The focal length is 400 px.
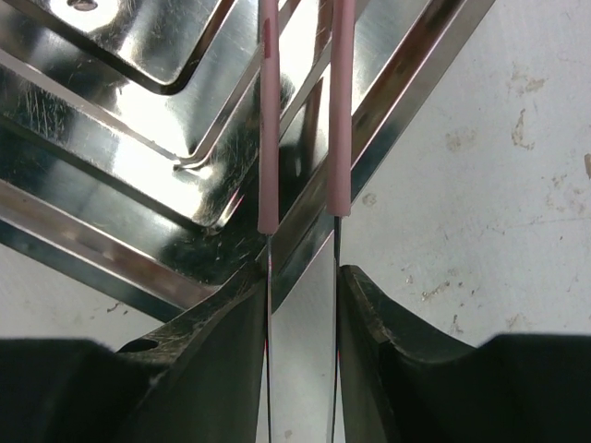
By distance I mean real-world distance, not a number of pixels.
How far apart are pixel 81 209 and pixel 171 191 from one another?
0.04m

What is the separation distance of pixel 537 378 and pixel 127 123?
0.564ft

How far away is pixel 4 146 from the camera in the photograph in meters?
0.17

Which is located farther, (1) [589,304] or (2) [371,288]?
(1) [589,304]

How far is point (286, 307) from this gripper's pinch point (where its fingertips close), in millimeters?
56

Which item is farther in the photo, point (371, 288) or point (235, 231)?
point (235, 231)

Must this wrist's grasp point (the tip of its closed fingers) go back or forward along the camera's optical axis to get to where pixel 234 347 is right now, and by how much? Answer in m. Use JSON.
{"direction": "back", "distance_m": 0.073}

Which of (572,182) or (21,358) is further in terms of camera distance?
(572,182)

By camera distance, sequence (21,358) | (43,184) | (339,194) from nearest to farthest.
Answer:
(21,358), (339,194), (43,184)

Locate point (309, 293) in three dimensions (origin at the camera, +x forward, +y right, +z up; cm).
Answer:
(19.8, 0.7, -3.5)

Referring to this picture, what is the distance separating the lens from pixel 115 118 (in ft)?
0.55

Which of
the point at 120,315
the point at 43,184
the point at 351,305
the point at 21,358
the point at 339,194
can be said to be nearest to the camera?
the point at 21,358

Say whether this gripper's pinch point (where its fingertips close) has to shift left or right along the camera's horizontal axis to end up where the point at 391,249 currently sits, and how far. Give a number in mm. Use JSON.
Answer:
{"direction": "right", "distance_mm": 44}

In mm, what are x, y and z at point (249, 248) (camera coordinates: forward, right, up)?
(188, -21, -13)

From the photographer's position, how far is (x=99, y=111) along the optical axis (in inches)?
6.53

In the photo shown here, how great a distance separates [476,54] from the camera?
17.0 cm

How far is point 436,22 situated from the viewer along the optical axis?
16.0 centimetres

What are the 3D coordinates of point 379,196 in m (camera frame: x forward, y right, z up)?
(0.186, 0.039, 0.012)

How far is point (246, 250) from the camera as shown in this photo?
188 mm

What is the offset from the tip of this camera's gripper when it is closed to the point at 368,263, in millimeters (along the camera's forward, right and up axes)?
(46, 34, -3)

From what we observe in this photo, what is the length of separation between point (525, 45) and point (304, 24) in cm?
9.7

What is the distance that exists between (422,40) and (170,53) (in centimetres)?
10.3

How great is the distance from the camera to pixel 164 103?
167 millimetres

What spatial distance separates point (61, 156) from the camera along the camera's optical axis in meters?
0.17

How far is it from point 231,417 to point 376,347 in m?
0.03

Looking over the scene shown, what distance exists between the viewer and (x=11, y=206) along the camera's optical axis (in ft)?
0.56

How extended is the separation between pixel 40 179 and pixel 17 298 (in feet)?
0.19
